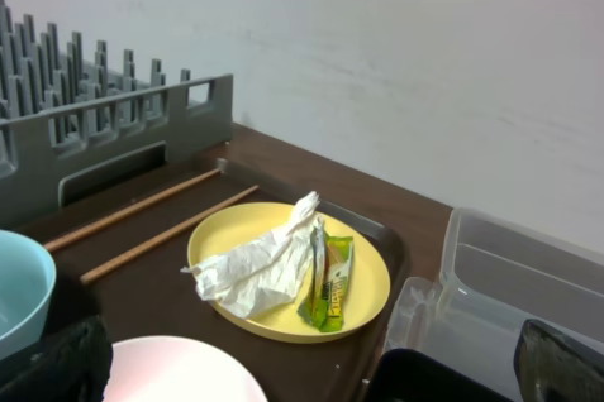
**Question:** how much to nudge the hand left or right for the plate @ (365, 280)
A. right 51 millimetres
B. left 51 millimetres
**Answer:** A

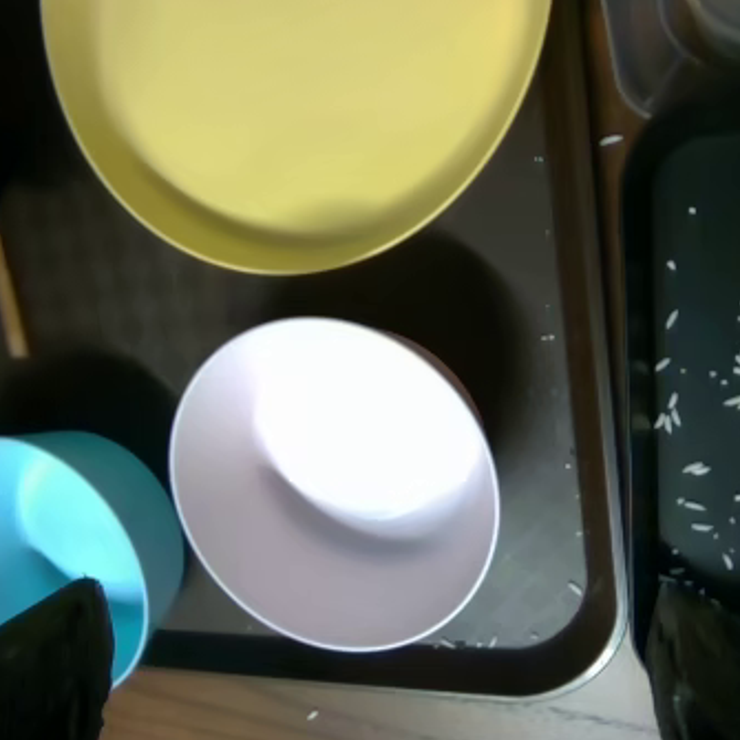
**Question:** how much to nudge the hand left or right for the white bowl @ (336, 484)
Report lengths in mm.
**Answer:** left 15 millimetres

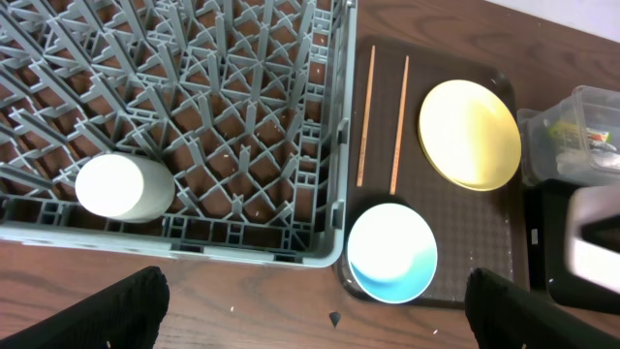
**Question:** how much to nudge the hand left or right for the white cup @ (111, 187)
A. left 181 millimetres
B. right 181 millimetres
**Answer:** A

